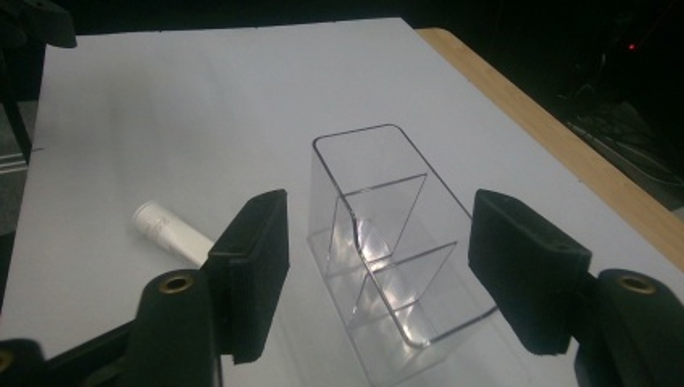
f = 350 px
depth of the spot at (478, 307)
A) 12 centimeters
B) 21 centimeters
C) 7 centimeters
B
Is the spot at (346, 345) at a shallower depth than the spot at (154, 84)?
A) Yes
B) No
A
Estimate the camera's range to the spot at (418, 74).
A) 48 centimeters
B) 94 centimeters
A
What's the distance from my viewpoint to the spot at (523, 308)?
A) 5 centimeters
B) 12 centimeters
C) 8 centimeters
C
Find the distance between the spot at (483, 237) and the spot at (478, 307).
A) 22 centimeters
B) 14 centimeters
C) 36 centimeters
B
distance from the spot at (154, 84) to the spot at (523, 308)?
A) 43 centimeters
B) 83 centimeters
A
